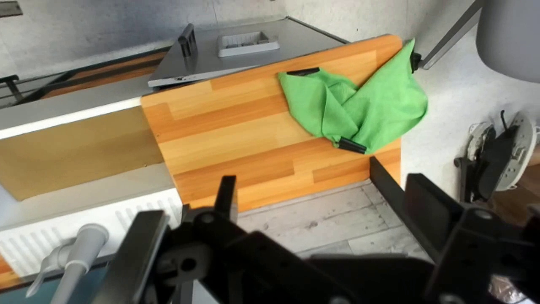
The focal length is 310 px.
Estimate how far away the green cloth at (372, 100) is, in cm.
52.9
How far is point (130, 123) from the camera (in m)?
0.535
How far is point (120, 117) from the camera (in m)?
0.527
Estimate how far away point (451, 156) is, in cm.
134.1
